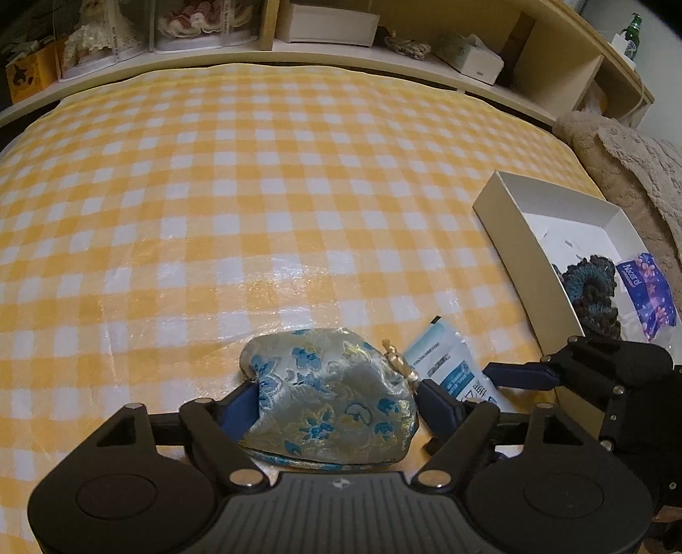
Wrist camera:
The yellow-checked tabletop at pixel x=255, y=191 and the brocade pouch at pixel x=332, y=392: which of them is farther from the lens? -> the yellow-checked tabletop
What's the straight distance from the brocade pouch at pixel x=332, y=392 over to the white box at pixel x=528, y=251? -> 8.3 inches
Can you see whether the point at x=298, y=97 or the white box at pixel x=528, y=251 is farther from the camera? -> the point at x=298, y=97
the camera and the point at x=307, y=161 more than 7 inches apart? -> yep
